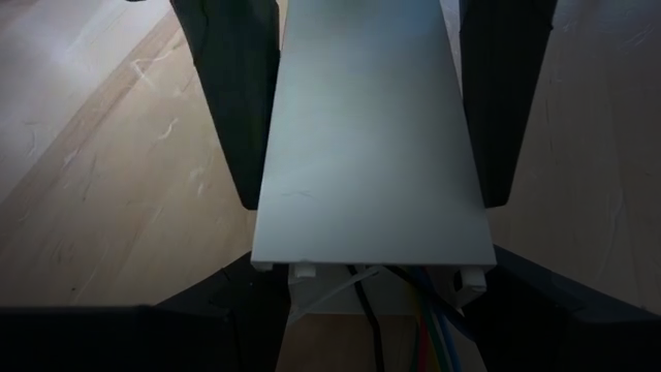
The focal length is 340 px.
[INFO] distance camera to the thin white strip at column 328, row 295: 10cm
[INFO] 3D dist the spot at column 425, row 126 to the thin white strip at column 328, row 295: 6cm
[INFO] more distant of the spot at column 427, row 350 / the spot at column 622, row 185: the spot at column 622, row 185
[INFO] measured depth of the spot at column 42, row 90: 15cm
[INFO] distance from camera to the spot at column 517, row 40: 6cm
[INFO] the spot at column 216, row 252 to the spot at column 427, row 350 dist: 8cm
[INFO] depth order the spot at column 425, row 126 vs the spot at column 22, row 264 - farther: the spot at column 22, row 264
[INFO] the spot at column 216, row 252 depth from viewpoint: 12cm
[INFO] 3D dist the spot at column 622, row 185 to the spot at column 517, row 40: 13cm
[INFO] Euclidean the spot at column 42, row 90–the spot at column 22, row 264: 8cm
